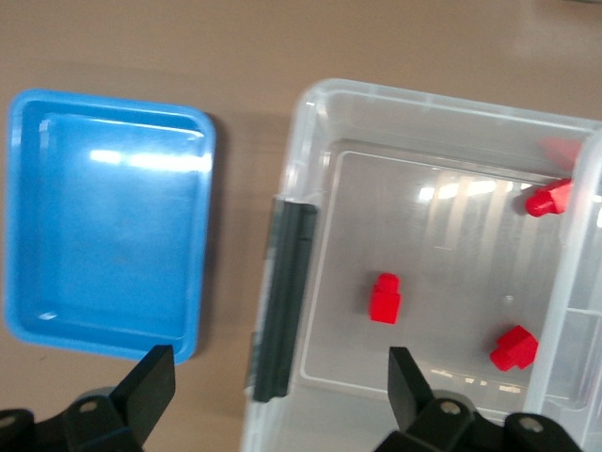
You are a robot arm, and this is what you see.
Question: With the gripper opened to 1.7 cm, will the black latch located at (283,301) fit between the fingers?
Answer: No

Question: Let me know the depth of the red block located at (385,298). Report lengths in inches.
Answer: 17.0 in

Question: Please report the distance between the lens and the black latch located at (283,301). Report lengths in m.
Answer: 0.309 m

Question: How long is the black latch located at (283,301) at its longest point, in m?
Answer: 0.176 m

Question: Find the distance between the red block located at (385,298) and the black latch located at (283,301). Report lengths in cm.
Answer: 16.8 cm

